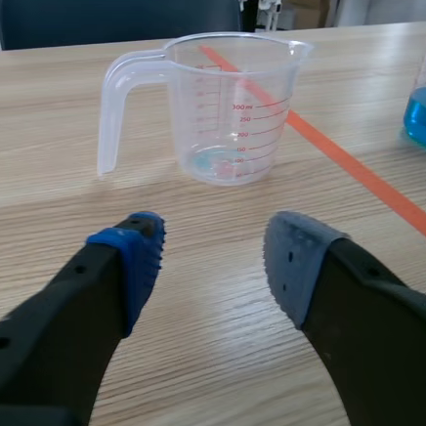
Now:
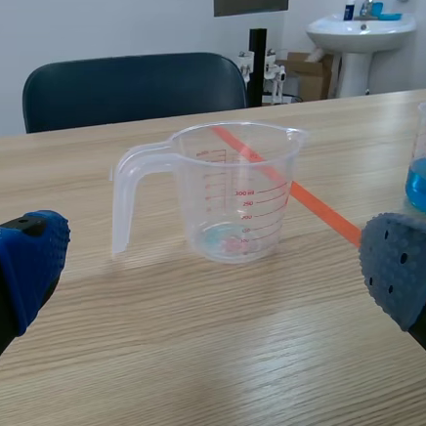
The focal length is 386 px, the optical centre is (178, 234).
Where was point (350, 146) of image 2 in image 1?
[348, 76]
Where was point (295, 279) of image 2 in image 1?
[288, 204]
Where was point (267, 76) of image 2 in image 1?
[261, 6]
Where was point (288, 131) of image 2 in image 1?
[291, 44]
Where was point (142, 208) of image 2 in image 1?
[130, 130]
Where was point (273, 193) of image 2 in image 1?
[271, 111]
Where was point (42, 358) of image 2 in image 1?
[28, 273]
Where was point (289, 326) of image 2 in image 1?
hidden
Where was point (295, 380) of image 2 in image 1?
hidden
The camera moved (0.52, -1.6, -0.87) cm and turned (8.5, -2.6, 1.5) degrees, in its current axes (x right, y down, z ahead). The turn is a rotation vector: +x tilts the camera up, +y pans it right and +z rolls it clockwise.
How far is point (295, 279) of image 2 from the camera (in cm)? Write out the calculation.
In image 1: (288, 204)
Lens distortion: small
Corrected for the turn = (288, 204) rotated by (-8.5, 2.6, -1.5) degrees = (307, 258)
Shift in y = 258 - 279 = -21 px
Pixels from centre = 258 - 234 = 24 px
Depth = (focal length × move down - pixels from centre × move ahead) / shift = (386 × (-1.6) - 24 × (-0.87)) / (-21) = (-617.6 - (-20.88)) / (-21) = -596.72 / (-21) = 28.4 cm
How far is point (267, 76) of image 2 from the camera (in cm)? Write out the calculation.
In image 1: (261, 6)
Lens distortion: small
Corrected for the turn = (261, 6) rotated by (-8.5, 2.6, -1.5) degrees = (268, 74)
Shift in y = 74 - 76 = -2 px, too small to triangulate
Estimated depth ≈ 196.2 cm
